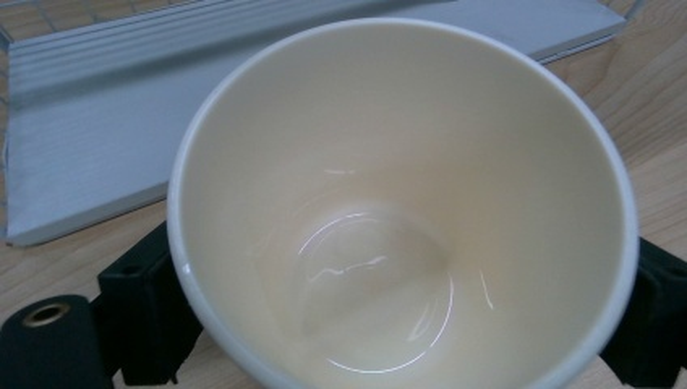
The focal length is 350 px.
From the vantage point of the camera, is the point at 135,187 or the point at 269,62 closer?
the point at 269,62

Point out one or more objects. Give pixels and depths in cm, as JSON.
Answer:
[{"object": "cup", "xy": [401, 201], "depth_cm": 13.1}]

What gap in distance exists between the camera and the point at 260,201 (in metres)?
0.097

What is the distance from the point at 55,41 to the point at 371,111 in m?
0.244

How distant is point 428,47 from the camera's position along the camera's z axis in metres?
0.088

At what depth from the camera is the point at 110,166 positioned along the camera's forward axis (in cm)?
17.6

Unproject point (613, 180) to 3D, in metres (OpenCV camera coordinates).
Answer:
(0.052, -0.003, 0.068)

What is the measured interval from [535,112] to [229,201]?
7.6 centimetres

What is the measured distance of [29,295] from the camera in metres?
0.156

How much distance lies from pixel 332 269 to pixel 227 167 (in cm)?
5.9

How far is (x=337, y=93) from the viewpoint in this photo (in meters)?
0.094

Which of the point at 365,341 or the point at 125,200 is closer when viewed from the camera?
the point at 365,341

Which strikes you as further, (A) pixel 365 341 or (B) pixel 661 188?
(B) pixel 661 188

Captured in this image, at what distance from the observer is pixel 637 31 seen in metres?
0.271

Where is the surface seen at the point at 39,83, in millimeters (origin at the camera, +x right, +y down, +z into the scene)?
(-179, -66, 206)

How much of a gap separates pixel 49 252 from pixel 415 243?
17.2cm

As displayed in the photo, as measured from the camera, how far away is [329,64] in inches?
3.50

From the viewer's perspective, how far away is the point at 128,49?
0.729ft
